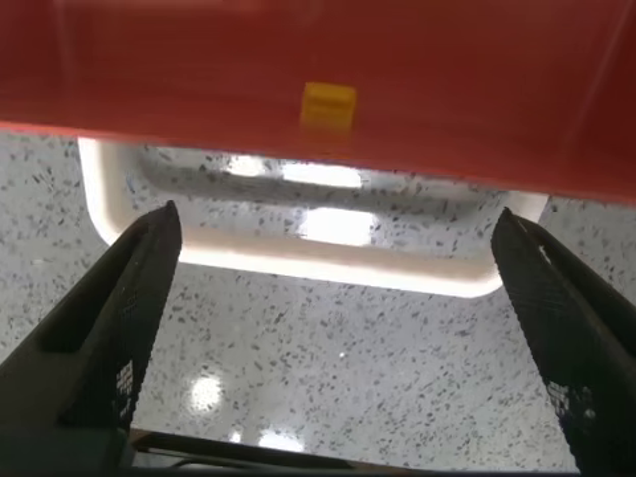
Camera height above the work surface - 168 mm
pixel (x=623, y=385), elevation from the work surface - 114 mm
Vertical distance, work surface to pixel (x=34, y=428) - 128 mm
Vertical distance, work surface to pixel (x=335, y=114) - 41 mm
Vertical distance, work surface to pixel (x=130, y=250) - 83 mm
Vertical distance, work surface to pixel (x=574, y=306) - 97 mm
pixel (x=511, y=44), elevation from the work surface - 0 mm
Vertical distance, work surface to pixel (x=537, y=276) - 82 mm
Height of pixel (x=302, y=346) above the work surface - 0 mm
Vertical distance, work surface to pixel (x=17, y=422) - 127 mm
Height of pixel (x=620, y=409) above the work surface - 116 mm
